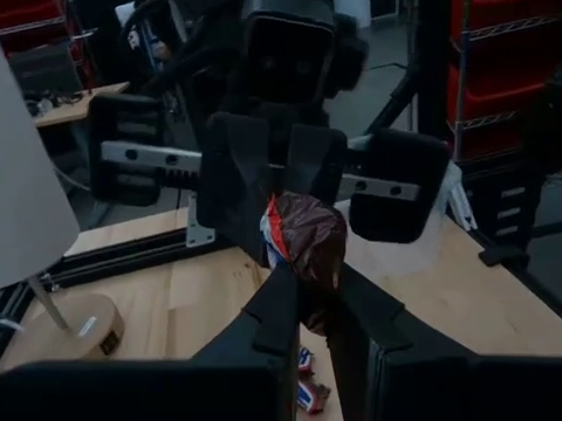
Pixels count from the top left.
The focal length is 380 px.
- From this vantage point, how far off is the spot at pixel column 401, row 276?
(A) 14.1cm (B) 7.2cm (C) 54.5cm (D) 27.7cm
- C
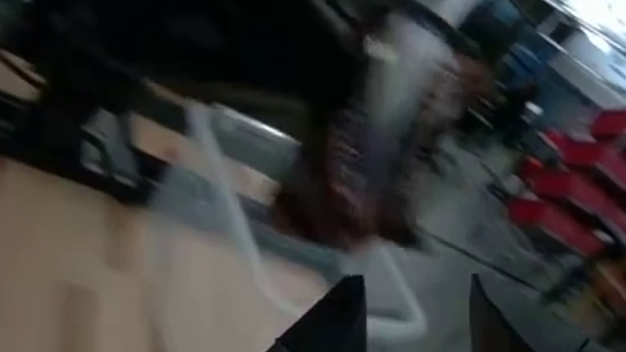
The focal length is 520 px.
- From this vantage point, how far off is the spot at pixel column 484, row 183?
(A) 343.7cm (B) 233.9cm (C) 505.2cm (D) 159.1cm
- C
